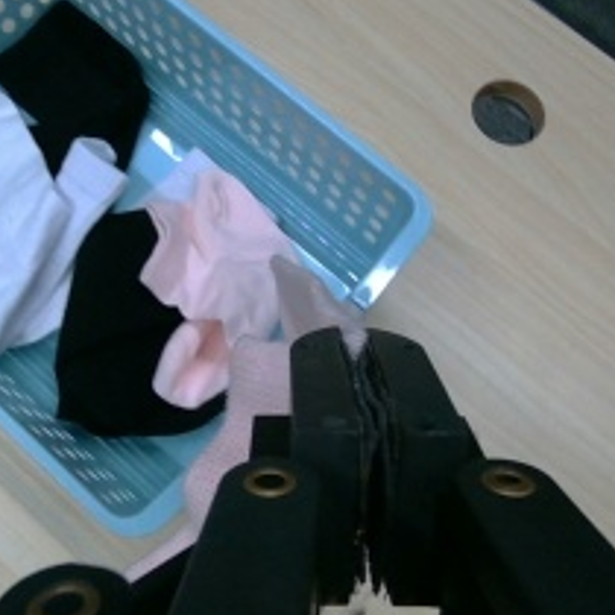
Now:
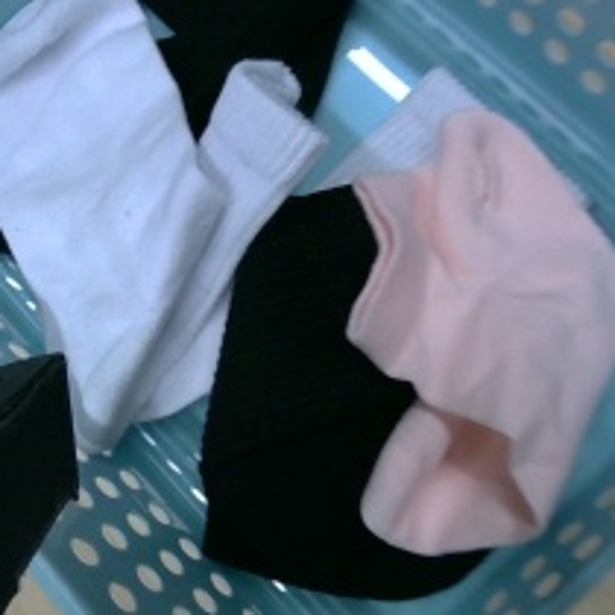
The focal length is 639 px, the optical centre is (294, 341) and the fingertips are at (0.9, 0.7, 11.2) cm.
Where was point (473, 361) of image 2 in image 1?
[209, 293]
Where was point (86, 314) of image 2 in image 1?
out of view
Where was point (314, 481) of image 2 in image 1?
[124, 367]
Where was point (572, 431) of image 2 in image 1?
[261, 326]
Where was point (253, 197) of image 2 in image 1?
[87, 208]
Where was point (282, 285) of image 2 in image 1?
[104, 259]
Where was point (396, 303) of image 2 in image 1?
[169, 266]
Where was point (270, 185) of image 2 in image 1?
[97, 202]
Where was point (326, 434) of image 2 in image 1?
[130, 340]
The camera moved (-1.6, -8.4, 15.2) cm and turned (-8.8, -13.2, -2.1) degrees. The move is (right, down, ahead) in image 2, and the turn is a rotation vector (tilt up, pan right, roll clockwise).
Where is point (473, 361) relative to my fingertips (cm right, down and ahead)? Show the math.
Same point in image 1: (209, 293)
Lens distortion: small
Corrected for the turn = (209, 293) rotated by (8.8, 13.2, 2.1) degrees = (361, 192)
Disparity in y = 192 - 361 = -169 px
Pixels from centre = 192 - 341 = -149 px
Depth = (focal length * move down - pixels from centre * move ahead) / disparity = (639 * (-8.4) - (-149) * 15.2) / (-169) = (-5367.6 - (-2264.8)) / (-169) = -3102.8 / (-169) = 18.4 cm
Right of the camera = (x - centre x) * depth / focal length = (473 - 294) * 18.4 / 639 = 5.2 cm
Down from the camera = (y - centre y) * depth / focal length = (361 - 341) * 18.4 / 639 = 0.6 cm
From the fingertips = (right, down, depth) - fingertips = (5.2, 0.6, 18.4) - (0.9, 0.7, 11.2) = (4.3, -0.1, 7.2) cm
Between the fingers? no
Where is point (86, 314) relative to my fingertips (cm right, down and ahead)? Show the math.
Same point in image 1: out of view, so can't triangulate
Estimated depth ≈ 20.7 cm
Right of the camera = (x - centre x) * depth / focal length = (86 - 294) * 20.7 / 639 = -6.7 cm
Down from the camera = (y - centre y) * depth / focal length = (314 - 341) * 20.7 / 639 = -0.9 cm
From the fingertips = (right, down, depth) - fingertips = (-6.7, -0.9, 20.7) - (0.9, 0.7, 11.2) = (-7.6, -1.6, 9.5) cm
Between the fingers? no
